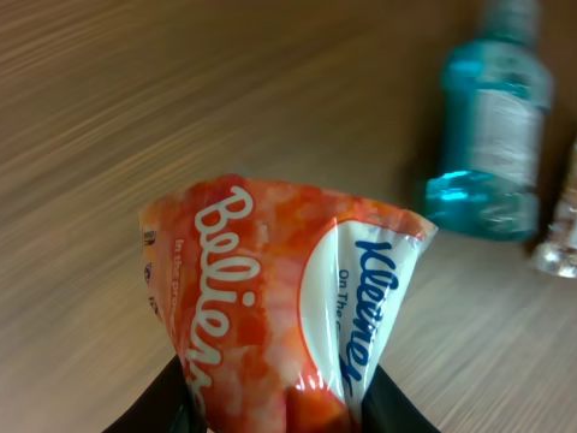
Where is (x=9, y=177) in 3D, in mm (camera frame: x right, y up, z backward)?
(-134, 19, -181)

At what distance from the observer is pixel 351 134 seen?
0.261 meters

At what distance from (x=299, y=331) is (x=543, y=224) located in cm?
34.3

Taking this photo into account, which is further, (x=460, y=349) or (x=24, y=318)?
(x=460, y=349)

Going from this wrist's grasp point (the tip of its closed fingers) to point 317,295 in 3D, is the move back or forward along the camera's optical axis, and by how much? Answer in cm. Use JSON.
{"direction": "back", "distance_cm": 2.2}

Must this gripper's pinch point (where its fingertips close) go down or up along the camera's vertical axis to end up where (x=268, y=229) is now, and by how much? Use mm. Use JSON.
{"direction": "up", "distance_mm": 32}

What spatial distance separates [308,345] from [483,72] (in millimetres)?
273

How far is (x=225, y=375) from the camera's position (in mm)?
69

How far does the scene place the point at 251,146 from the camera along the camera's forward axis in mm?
231

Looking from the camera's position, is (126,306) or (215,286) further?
(126,306)

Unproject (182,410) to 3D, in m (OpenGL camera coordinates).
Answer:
(-0.018, -0.033, -0.066)

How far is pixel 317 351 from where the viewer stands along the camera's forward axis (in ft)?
0.230

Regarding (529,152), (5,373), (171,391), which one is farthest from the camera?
(529,152)

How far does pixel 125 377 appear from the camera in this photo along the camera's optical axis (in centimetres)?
19.8

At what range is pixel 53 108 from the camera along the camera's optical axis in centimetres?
19.0

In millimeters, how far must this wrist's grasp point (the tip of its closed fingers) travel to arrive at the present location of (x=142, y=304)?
132

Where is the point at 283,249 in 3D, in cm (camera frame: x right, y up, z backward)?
(-0.1, -0.6, -7.4)

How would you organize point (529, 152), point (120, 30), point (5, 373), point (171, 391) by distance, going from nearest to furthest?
point (171, 391)
point (5, 373)
point (120, 30)
point (529, 152)

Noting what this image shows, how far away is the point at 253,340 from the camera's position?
0.229 feet

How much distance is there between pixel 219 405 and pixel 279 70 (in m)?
0.213

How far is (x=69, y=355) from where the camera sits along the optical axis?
7.41 inches

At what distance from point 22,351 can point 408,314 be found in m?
0.229

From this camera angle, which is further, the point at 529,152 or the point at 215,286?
the point at 529,152

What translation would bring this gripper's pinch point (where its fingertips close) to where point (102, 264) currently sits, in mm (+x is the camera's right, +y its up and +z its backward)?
(-92, 10, -101)

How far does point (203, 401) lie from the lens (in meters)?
0.069

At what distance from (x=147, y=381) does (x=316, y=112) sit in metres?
0.186

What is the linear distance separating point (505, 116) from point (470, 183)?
54mm
